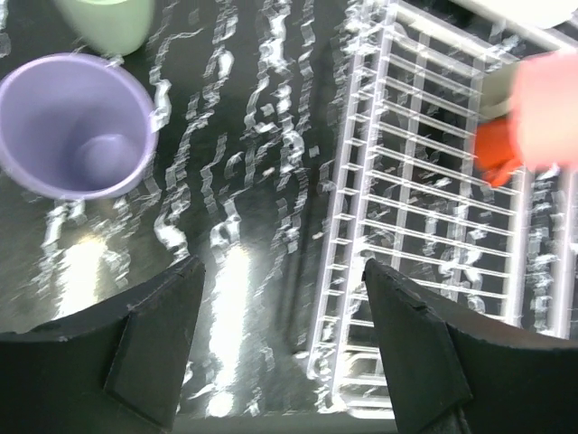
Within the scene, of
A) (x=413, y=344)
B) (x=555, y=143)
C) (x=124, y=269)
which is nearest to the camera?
(x=413, y=344)

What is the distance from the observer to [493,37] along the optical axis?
0.506m

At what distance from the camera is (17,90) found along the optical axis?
0.685ft

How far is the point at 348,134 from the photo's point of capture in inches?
16.45

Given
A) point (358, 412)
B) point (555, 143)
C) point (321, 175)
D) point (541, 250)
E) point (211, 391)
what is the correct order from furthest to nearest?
point (541, 250), point (321, 175), point (211, 391), point (358, 412), point (555, 143)

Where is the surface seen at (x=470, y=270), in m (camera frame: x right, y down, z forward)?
(0.244, 0.068, 0.473)

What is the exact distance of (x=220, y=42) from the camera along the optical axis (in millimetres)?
372

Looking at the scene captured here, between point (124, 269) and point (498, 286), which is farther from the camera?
point (498, 286)

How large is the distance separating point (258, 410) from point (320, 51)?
40.7cm

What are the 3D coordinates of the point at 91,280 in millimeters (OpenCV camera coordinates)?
(-183, 56, 323)

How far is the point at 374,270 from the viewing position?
0.142 metres

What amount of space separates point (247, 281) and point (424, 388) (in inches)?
11.54

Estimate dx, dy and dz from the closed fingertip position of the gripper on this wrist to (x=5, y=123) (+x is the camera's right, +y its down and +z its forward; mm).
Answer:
(-167, -77, 58)

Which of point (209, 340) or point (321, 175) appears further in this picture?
point (321, 175)

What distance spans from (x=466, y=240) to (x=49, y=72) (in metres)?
0.480

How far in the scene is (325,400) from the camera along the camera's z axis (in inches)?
15.57

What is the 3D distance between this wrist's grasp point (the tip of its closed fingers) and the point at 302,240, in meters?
0.245

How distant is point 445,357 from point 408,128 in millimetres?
415

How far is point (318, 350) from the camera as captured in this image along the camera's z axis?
1.294ft

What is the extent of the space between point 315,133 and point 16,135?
10.93 inches

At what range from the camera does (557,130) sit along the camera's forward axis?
8.44 inches

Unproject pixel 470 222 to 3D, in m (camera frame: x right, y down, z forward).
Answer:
(0.246, 0.003, 0.476)

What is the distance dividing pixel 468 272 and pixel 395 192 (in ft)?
0.509

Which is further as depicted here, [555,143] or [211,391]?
[211,391]

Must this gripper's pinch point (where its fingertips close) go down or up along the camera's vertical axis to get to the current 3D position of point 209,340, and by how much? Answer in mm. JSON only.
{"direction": "down", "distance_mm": 102}

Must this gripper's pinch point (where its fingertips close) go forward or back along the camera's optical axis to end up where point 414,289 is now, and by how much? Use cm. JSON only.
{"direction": "back", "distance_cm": 4.2}

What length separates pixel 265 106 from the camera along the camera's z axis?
1.265 feet
